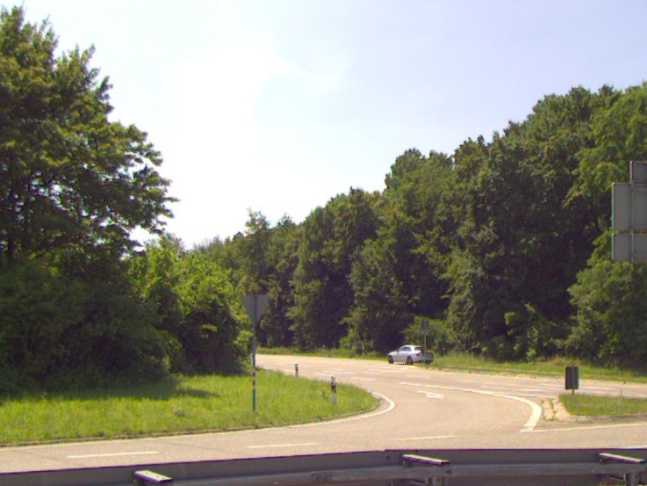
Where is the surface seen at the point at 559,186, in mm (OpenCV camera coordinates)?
(18295, -4061, 67399)

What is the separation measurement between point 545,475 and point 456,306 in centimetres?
7059

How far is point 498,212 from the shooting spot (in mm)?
67322

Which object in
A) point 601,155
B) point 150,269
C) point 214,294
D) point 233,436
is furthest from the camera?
point 601,155

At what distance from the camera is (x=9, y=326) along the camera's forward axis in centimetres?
2238

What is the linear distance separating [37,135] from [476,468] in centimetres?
2193

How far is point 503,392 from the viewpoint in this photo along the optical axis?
29.9 metres

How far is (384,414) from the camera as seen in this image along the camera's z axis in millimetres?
20959

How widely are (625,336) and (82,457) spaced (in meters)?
47.8

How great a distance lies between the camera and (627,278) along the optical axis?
174ft

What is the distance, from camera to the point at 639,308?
176ft

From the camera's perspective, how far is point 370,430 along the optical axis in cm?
1620

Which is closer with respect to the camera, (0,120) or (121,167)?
(0,120)

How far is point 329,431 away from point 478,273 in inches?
2095

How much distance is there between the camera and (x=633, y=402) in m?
20.7

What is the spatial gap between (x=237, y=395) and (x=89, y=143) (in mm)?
8862

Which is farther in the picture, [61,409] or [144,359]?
[144,359]

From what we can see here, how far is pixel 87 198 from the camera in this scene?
26.7 metres

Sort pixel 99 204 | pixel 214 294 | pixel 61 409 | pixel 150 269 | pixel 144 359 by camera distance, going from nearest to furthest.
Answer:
1. pixel 61 409
2. pixel 99 204
3. pixel 144 359
4. pixel 150 269
5. pixel 214 294

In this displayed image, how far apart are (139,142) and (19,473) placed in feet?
66.8

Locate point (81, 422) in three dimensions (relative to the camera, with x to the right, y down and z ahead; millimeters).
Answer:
(-4646, 3307, 16390)

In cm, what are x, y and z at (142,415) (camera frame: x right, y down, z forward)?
(-385, 354, 1822)

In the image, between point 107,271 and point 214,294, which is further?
point 214,294
